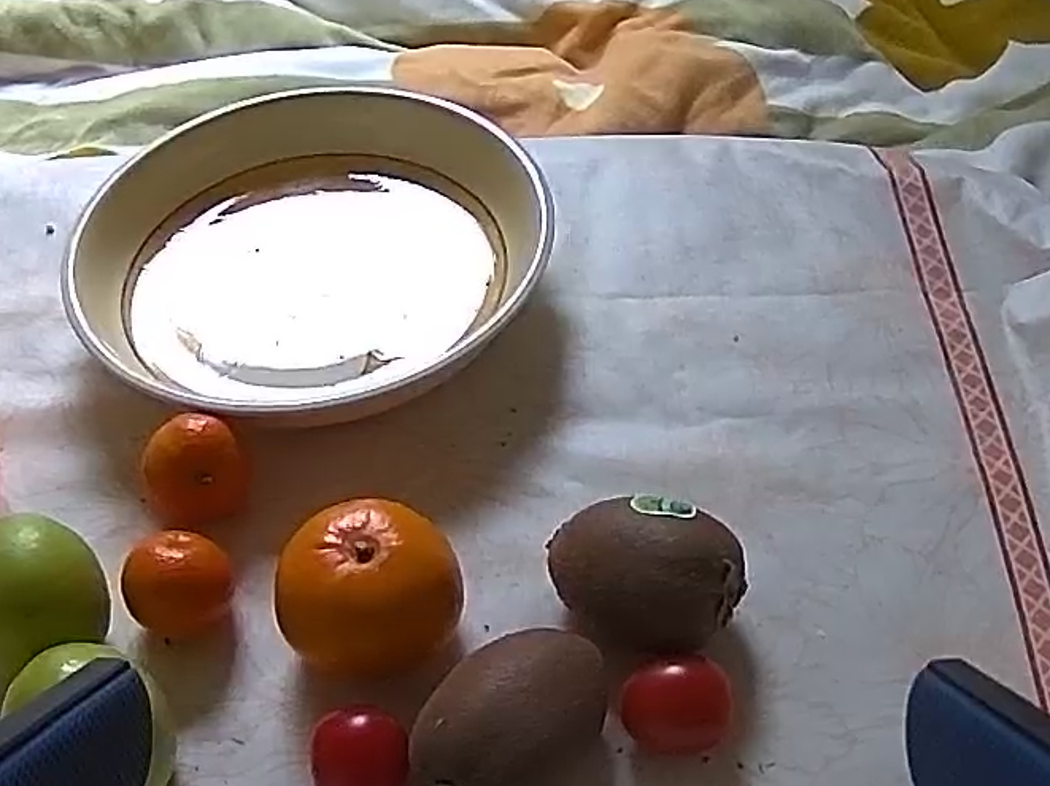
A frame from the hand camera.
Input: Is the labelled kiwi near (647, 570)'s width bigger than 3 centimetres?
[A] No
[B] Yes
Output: B
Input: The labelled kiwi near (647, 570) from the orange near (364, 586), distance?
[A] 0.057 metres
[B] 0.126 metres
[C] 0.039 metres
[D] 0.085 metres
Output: D
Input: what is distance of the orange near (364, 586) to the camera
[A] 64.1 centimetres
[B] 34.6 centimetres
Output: B
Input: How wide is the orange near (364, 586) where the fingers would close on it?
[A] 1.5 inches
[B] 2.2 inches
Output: B
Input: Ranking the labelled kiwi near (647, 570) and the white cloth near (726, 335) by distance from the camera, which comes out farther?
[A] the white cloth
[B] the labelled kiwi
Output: A
